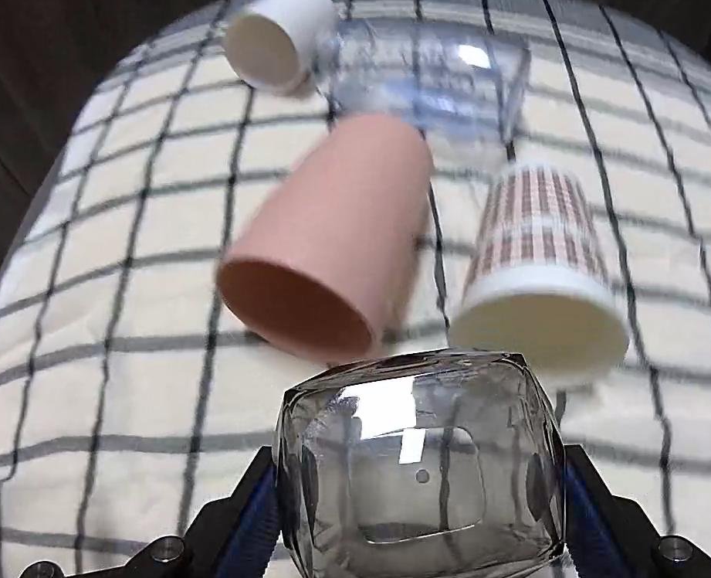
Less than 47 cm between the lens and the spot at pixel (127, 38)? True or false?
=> false
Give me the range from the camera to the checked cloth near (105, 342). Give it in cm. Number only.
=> 23.0
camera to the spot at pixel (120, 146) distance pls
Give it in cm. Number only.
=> 30.7
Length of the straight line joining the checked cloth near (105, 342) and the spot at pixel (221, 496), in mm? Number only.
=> 106
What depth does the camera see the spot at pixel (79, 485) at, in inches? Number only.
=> 7.6
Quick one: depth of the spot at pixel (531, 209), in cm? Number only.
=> 18.3
